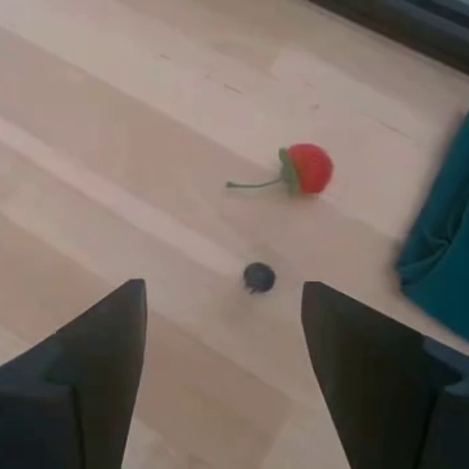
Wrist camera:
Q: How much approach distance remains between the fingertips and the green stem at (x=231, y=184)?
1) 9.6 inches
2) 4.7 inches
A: 2
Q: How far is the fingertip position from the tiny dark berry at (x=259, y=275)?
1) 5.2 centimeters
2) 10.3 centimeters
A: 2
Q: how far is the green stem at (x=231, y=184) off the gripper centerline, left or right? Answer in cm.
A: right 1.1 centimeters
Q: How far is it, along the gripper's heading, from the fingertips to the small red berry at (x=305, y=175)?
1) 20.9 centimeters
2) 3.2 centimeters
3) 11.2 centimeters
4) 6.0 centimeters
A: 3
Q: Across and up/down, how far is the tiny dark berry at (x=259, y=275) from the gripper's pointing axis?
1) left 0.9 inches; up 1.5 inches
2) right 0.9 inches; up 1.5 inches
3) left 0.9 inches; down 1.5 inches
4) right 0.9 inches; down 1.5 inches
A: 4
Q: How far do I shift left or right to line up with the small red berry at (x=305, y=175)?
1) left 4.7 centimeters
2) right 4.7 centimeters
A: 2
